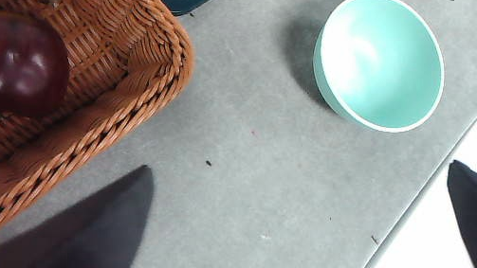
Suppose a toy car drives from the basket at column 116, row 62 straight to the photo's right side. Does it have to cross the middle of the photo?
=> yes
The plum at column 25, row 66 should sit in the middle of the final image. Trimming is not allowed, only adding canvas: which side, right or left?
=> left
